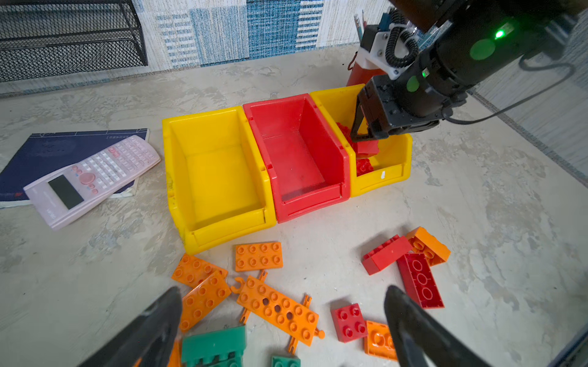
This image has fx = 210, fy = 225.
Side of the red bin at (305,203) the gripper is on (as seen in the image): left
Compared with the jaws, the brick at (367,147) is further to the right in the image.
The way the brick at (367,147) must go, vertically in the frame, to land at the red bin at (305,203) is down.
